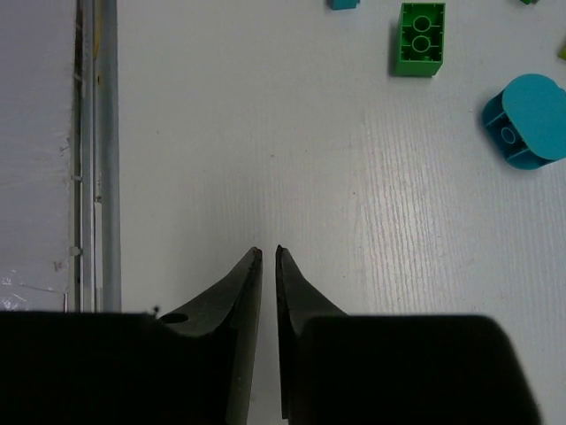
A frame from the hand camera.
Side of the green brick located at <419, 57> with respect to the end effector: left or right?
right
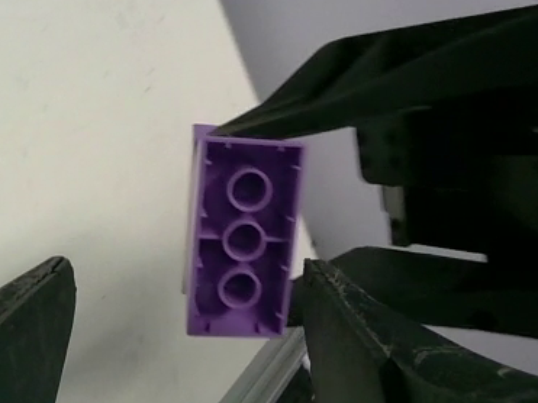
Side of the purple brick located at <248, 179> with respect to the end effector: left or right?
right
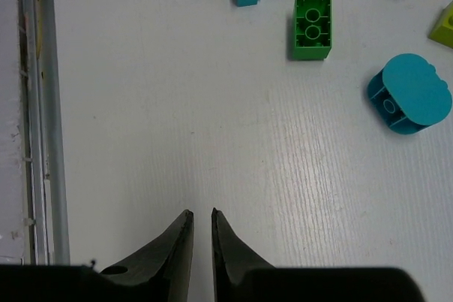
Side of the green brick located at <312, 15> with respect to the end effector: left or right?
right
